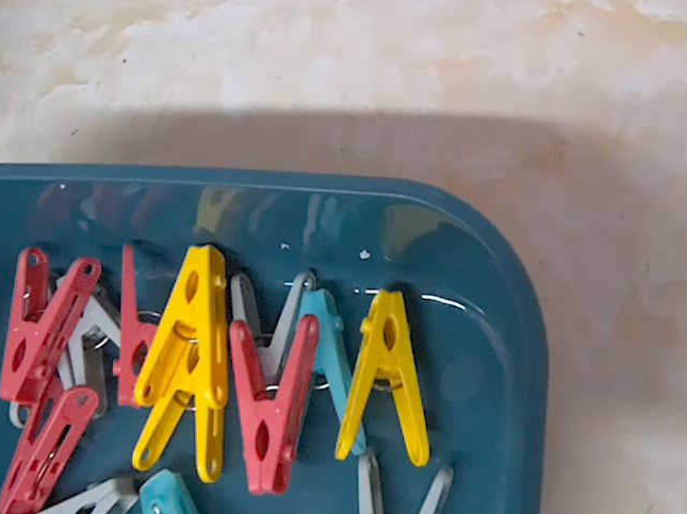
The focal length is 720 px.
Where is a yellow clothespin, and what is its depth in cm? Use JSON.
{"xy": [180, 380], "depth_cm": 25.4}
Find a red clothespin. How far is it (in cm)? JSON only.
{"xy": [273, 419], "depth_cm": 23.4}
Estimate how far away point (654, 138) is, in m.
0.259
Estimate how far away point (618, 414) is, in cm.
23.5
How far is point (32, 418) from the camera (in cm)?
27.3
